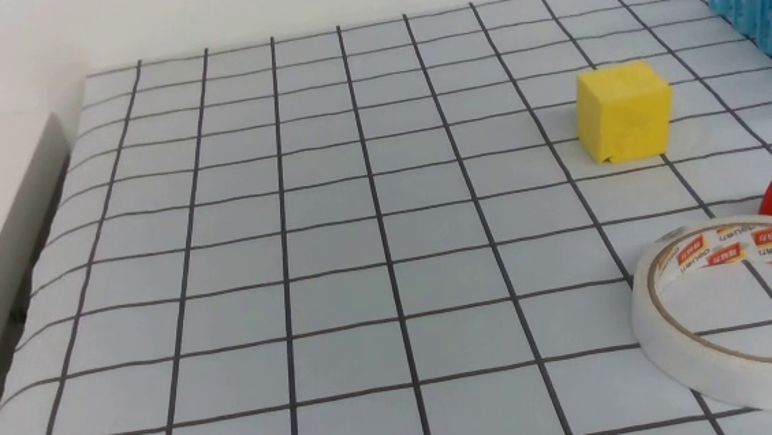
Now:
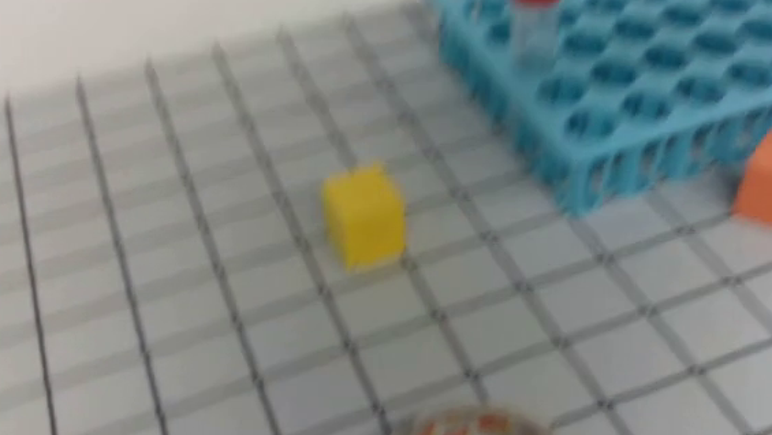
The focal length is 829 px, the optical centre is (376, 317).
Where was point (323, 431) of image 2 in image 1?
[560, 297]
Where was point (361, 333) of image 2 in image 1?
[608, 220]
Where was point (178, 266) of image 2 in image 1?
[417, 161]
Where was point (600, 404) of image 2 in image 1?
out of view
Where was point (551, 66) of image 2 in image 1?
out of view
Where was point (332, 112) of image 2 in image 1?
[587, 52]
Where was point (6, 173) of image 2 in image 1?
[264, 91]
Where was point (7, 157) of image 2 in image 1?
[267, 81]
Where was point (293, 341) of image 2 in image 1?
[531, 223]
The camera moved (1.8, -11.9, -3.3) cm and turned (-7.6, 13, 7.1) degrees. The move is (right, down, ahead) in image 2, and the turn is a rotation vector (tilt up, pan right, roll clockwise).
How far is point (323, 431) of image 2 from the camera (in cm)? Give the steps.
Same point in image 1: (560, 297)
Lens distortion: small
With the camera's turn undone = (560, 297) rotated by (7.6, -13, -7.1) degrees = (360, 177)
Parallax in y = 177 - 431 = -254 px
Pixels from centre = 177 - 317 = -140 px
Depth = (focal length · move down - pixels from centre · move ahead) / parallax = (829 · (-11.9) - (-140) · (-3.3)) / (-254) = (-9865.1 - 462) / (-254) = -10327.1 / (-254) = 40.7 cm
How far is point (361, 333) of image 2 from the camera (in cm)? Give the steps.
Same point in image 1: (608, 220)
Lens distortion: small
With the camera's turn undone = (608, 220) rotated by (7.6, -13, -7.1) degrees = (397, 95)
Parallax in y = 95 - 333 = -238 px
Pixels from centre = 95 - 317 = -222 px
Depth = (focal length · move down - pixels from centre · move ahead) / parallax = (829 · (-11.9) - (-222) · (-3.3)) / (-238) = (-9865.1 - 732.6) / (-238) = -10597.7 / (-238) = 44.5 cm
